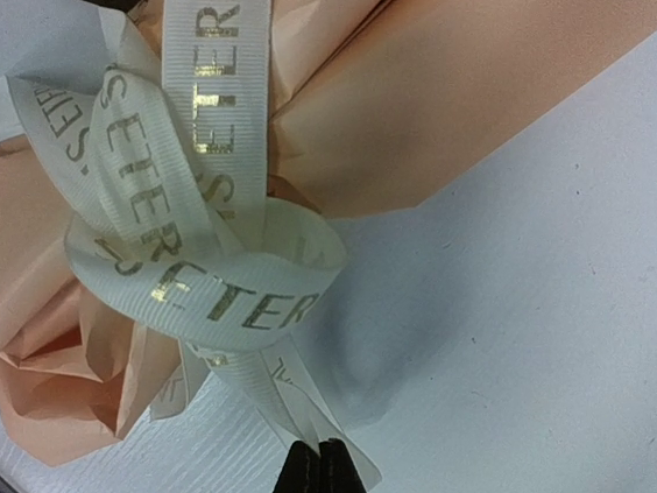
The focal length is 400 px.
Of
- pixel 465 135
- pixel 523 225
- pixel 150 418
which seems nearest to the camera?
pixel 465 135

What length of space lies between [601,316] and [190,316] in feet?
0.671

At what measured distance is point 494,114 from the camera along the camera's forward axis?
11.5 centimetres

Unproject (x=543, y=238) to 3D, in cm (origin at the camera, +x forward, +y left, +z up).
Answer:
(17.0, -10.1, 0.4)

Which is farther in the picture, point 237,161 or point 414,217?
point 414,217

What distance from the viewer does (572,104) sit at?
0.170 meters

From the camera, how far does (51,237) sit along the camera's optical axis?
0.269ft

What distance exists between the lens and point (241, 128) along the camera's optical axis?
0.086m

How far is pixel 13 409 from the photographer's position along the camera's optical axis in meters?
0.104

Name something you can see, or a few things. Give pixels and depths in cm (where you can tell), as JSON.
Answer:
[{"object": "ribbon strand", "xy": [290, 394]}, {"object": "knot", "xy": [203, 276], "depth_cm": 6.9}]

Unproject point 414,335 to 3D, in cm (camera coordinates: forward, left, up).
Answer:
(16.2, -3.6, -3.7)

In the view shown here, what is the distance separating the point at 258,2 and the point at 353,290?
11.0 centimetres

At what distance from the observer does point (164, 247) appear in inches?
3.00

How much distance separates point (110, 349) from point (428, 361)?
0.125m

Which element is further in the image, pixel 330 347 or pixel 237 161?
pixel 330 347

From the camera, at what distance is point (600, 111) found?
0.173m

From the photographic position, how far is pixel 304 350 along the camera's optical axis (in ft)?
0.511

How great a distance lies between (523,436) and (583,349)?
55 millimetres
